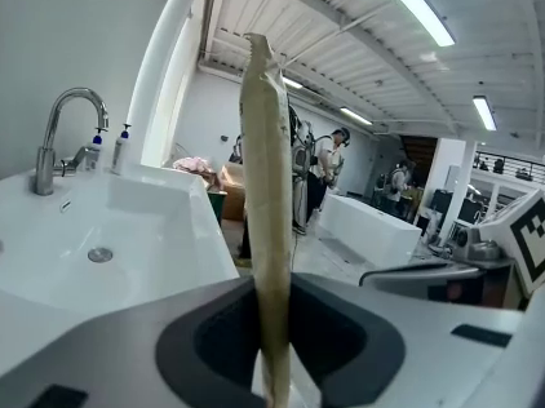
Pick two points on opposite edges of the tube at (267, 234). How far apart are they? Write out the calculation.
Real size ~ 2.0 cm
Edges: (250, 236), (291, 233)
Size in pixels = sqrt((291 - 250)**2 + (236 - 233)**2) = 41 px
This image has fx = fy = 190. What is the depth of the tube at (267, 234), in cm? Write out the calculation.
Depth = focal length * real size / size in pixels = 190 * 2.0 / 41 = 9.3 cm
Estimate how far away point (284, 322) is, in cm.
9.2
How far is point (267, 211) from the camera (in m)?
0.091
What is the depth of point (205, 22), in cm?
249.2
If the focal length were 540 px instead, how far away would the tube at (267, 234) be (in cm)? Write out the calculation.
Depth = focal length * real size / size in pixels = 540 * 2.0 / 41 = 26.3 cm
